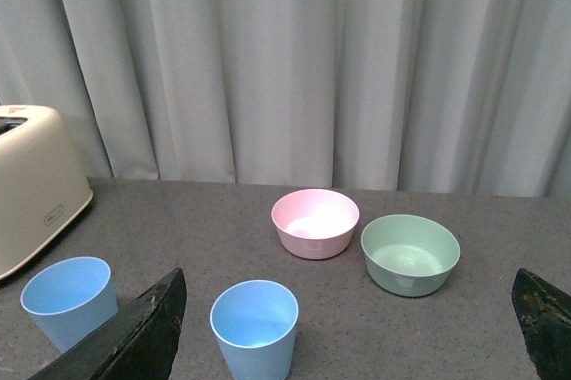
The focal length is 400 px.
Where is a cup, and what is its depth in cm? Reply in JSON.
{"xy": [255, 314], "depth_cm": 39.7}
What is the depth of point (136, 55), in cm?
61.8
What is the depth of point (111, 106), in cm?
63.1
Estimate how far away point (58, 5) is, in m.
0.575
